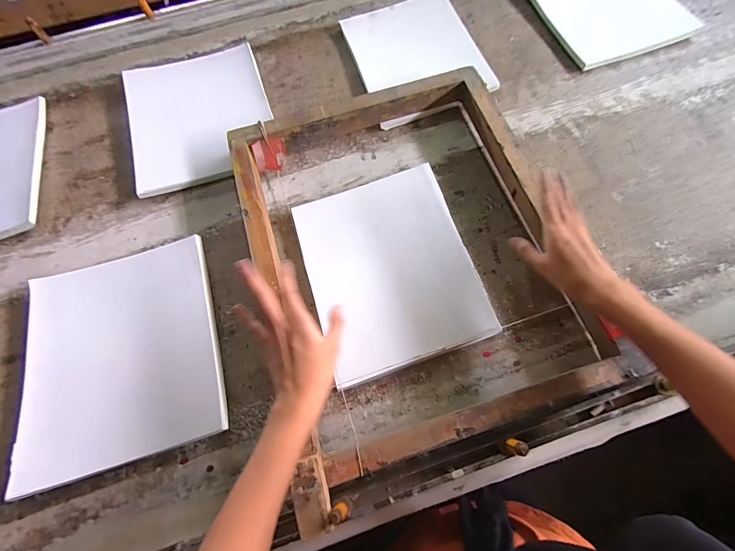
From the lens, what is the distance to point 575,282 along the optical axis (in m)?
0.371

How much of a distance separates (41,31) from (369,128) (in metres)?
0.643

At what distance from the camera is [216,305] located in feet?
1.626

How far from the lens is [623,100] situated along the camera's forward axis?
574 mm

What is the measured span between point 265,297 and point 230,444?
19.1cm

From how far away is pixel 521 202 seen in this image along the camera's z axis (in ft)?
1.603

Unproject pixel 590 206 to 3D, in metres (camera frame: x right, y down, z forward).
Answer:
(0.329, -0.101, 0.511)

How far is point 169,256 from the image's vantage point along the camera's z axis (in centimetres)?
51.3

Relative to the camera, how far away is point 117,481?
0.422 metres

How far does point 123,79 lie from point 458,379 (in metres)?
0.754

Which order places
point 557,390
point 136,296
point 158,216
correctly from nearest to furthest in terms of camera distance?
point 557,390, point 136,296, point 158,216

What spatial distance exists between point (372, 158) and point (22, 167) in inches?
22.86

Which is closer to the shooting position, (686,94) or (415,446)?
(415,446)

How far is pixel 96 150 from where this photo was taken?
0.629 metres

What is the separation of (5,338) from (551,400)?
27.61 inches

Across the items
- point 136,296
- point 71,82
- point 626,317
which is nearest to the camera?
point 626,317

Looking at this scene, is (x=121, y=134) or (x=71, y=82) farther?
(x=71, y=82)

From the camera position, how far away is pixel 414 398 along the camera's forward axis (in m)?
0.432

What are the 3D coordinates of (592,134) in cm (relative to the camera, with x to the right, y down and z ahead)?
(35.8, -22.3, 55.2)

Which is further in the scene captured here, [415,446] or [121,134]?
[121,134]

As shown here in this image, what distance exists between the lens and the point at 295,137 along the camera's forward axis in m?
0.569

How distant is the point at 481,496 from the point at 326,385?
281 mm

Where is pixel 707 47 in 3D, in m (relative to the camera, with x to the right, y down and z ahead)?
(0.593, -0.397, 0.601)
